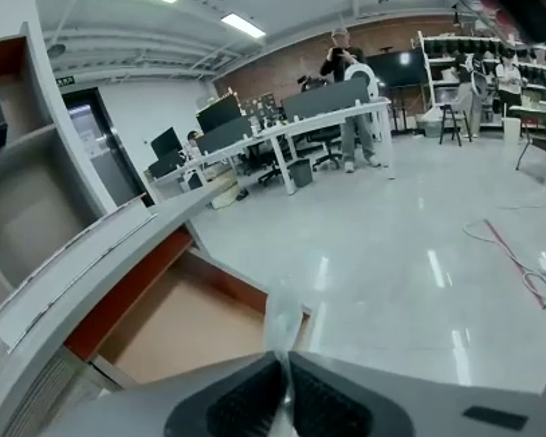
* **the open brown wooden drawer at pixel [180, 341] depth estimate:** 0.22m
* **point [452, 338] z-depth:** 0.50m
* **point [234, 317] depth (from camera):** 0.27m
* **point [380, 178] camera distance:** 1.97m
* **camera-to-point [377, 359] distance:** 0.56m
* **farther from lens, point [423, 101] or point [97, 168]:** point [423, 101]
